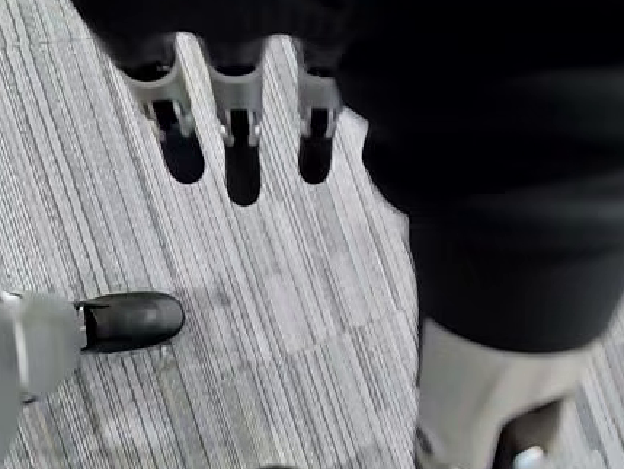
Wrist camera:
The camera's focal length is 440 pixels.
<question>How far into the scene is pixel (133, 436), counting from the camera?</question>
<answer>Roughly 19.0 inches.</answer>
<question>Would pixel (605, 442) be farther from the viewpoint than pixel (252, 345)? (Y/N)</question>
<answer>Y</answer>
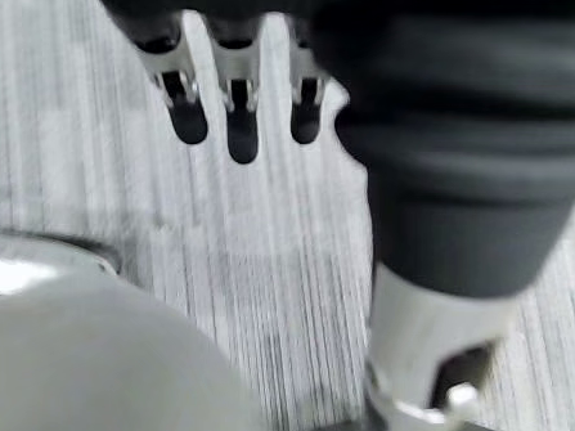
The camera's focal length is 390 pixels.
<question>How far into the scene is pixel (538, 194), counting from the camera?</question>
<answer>Roughly 2.5 inches.</answer>
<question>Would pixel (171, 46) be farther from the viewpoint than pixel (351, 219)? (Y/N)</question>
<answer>N</answer>
